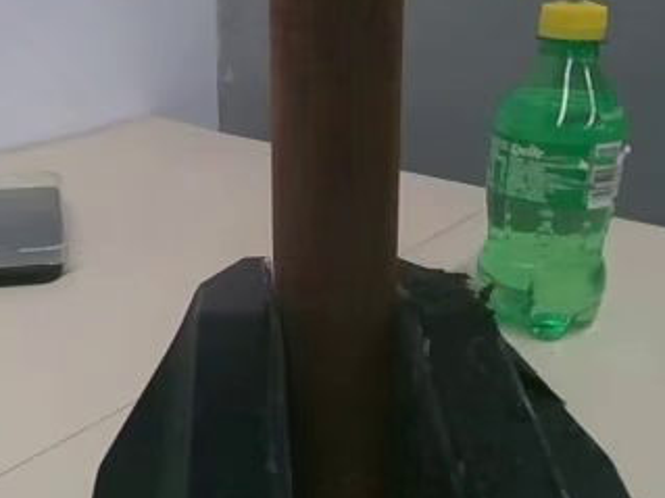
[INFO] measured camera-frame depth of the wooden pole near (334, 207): 3.1 inches
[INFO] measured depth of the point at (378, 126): 3.0 inches
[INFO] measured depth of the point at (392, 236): 3.2 inches
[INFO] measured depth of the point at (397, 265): 3.3 inches
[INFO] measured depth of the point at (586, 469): 2.6 inches
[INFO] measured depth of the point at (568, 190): 15.2 inches
